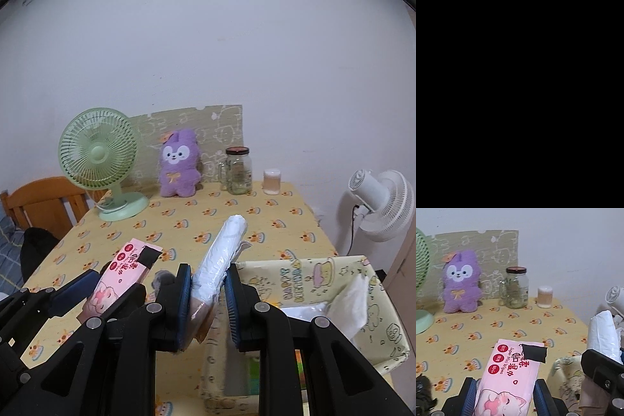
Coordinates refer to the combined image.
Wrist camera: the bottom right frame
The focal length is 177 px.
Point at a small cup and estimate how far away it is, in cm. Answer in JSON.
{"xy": [544, 297], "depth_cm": 60.8}
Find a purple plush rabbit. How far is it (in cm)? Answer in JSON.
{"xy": [461, 283], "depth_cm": 55.0}
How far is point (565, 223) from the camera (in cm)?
58.2
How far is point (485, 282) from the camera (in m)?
0.668
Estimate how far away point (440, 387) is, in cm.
30.8
